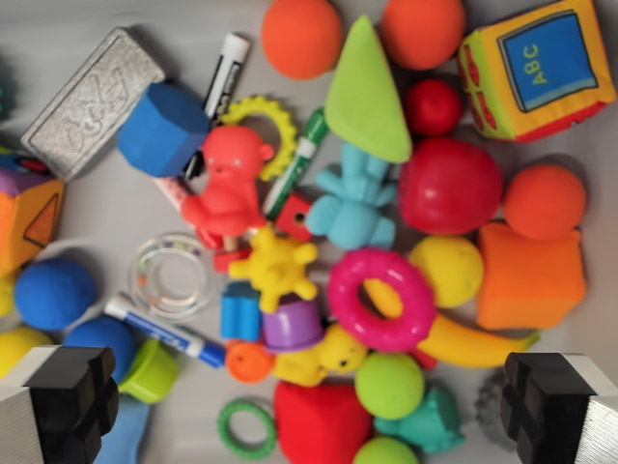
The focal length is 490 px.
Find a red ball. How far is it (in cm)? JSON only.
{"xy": [449, 186], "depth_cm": 35.5}
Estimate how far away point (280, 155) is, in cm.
39.9
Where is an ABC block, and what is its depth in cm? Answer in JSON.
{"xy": [536, 67], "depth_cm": 32.9}
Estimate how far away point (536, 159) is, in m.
0.410
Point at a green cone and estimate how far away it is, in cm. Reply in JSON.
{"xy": [365, 92], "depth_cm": 32.7}
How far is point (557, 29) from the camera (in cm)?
32.7
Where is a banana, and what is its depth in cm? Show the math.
Position in the image: (463, 343)
Endpoints: (471, 367), (479, 331)
Apparent span = √((479 − 471)² + (367 − 331)²) = 37 px
Physical span ≈ 3.4 cm
Depth = focal length × physical span ÷ apparent span = 490 × 3.4 ÷ 37 = 45.0 cm
